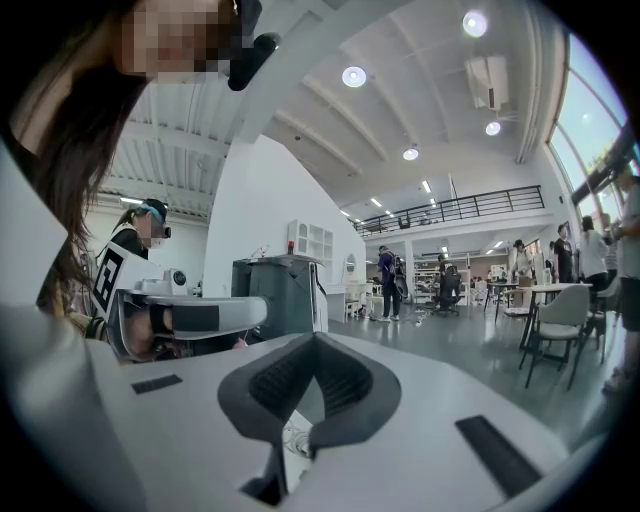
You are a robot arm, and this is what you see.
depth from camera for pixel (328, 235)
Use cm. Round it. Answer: 322 centimetres
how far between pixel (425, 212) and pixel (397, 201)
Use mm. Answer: 2435 millimetres
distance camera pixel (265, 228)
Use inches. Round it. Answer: 95 inches
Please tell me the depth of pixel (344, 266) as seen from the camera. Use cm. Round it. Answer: 372 centimetres
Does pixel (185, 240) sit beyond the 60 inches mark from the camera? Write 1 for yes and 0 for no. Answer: 1
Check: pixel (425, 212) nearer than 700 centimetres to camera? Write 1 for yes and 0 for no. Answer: 1
